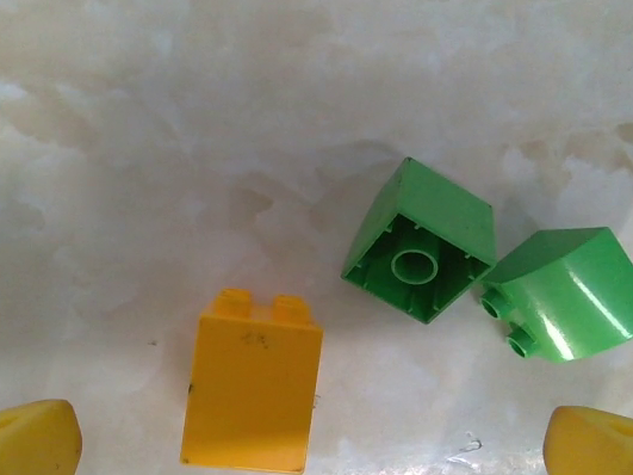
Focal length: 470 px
the yellow lego seen at (250, 380) depth (from camera): 0.115 m.
pixel (99, 143) distance from viewpoint: 0.142 m.
more distant of pixel (29, 411) / pixel (591, 131): Pixel (591, 131).
pixel (243, 22) depth (from camera): 0.149 m.
